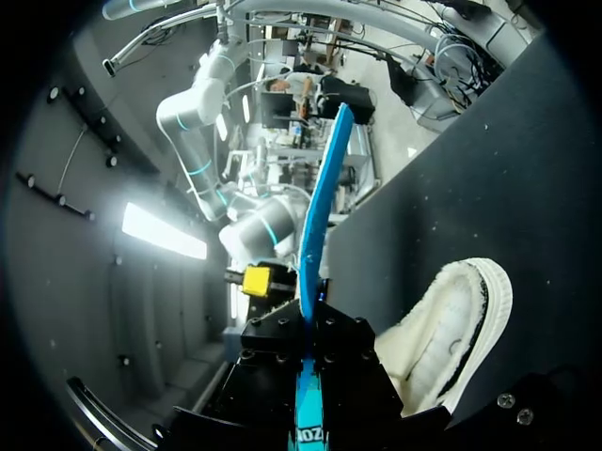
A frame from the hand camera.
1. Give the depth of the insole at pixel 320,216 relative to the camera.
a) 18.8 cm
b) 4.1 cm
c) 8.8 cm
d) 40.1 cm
c) 8.8 cm
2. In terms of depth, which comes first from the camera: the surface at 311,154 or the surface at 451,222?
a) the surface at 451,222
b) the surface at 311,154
a) the surface at 451,222
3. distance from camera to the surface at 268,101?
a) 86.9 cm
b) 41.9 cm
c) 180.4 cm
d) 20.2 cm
c) 180.4 cm
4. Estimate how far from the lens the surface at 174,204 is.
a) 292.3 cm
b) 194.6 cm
a) 292.3 cm
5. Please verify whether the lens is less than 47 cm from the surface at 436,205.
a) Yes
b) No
a) Yes
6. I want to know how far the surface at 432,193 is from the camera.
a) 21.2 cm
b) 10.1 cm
a) 21.2 cm
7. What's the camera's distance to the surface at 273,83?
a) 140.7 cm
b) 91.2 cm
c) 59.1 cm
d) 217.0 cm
d) 217.0 cm
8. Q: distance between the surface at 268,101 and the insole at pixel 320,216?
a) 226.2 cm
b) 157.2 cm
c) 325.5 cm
a) 226.2 cm
